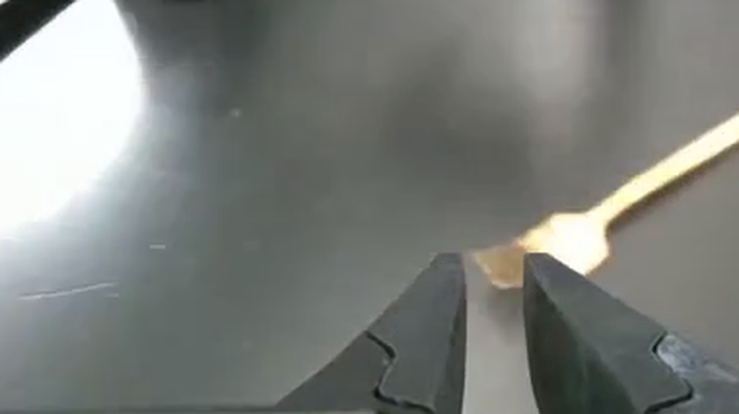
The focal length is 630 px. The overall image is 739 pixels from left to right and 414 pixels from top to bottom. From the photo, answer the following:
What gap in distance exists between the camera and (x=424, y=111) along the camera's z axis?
0.297 meters

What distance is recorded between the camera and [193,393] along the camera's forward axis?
0.225 metres

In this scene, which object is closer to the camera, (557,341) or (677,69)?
(557,341)

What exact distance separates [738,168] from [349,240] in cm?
15.6

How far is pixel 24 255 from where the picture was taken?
0.292 meters

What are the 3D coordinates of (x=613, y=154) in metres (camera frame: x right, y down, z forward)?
(0.102, -0.022, 0.252)

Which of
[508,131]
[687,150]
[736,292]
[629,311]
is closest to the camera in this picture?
[629,311]

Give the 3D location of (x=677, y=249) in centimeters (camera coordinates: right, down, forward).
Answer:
(11.0, 1.5, 21.6)

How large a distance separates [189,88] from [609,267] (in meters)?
0.244

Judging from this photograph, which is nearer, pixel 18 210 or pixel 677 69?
pixel 677 69

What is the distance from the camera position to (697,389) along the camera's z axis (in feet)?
0.193

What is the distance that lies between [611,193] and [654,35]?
109 millimetres

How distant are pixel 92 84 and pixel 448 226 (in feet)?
0.799

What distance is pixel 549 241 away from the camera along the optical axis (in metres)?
0.230

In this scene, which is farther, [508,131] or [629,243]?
[508,131]

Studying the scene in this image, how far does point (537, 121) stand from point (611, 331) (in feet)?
0.703

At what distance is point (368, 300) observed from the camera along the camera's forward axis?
0.233 meters

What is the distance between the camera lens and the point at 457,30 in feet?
1.105

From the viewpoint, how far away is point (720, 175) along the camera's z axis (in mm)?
232

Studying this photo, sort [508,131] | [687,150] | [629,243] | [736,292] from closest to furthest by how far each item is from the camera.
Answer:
[736,292] < [629,243] < [687,150] < [508,131]

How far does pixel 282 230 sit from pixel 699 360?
213 mm

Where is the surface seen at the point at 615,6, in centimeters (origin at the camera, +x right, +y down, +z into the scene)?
(13.2, -10.7, 32.0)

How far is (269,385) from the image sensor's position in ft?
0.721
